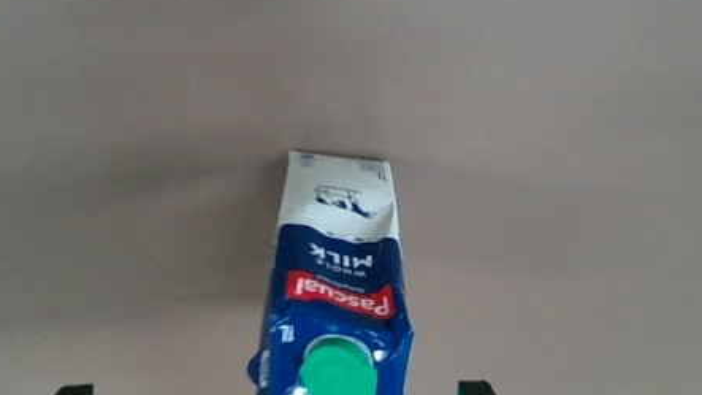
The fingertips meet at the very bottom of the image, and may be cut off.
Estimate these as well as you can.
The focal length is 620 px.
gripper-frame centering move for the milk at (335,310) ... 2.1 centimeters to the right and 2.4 centimeters down.
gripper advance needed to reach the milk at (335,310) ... 13.1 centimeters.
